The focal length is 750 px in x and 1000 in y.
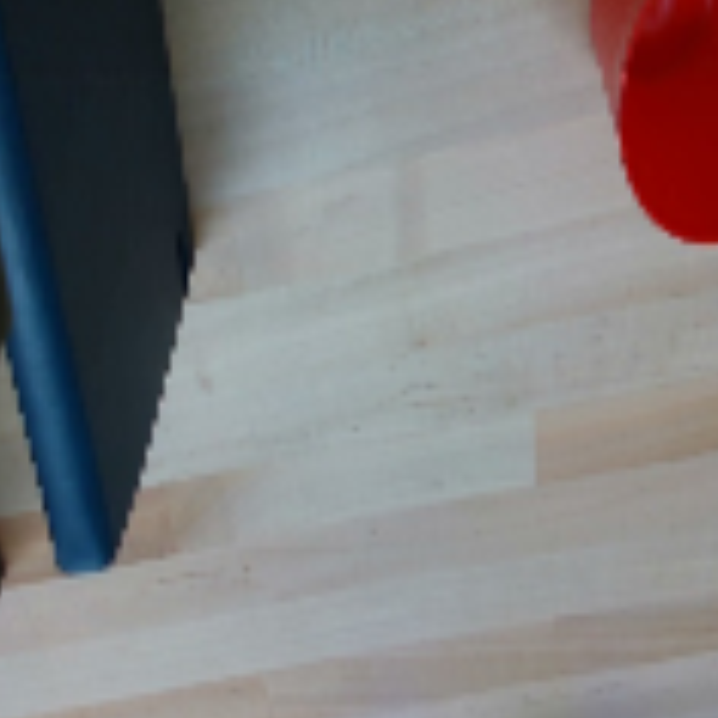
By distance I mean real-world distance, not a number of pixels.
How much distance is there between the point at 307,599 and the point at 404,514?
6.9 cm

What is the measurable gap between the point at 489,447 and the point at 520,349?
4.4cm

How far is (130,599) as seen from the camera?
1.375ft

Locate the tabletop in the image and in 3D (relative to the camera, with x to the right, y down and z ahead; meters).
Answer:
(441, 416), at (0.041, 0.022, 0.374)

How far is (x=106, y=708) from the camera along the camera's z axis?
17.73 inches

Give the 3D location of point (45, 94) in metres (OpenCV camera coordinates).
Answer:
(-0.078, -0.050, 0.190)

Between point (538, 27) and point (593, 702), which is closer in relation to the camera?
point (538, 27)

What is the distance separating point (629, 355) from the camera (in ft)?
1.185

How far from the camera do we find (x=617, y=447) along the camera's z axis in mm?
380

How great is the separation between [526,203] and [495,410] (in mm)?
82

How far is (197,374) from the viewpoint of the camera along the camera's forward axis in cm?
36.7

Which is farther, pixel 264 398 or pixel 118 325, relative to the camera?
pixel 264 398

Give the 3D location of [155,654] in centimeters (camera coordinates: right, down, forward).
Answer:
(-11.5, 12.5, 43.3)

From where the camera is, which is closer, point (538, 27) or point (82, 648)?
point (538, 27)

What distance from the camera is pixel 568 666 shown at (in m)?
0.435

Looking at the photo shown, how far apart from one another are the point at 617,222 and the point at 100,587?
301mm

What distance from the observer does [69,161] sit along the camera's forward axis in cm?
20.5

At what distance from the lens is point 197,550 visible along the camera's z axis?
0.407 m
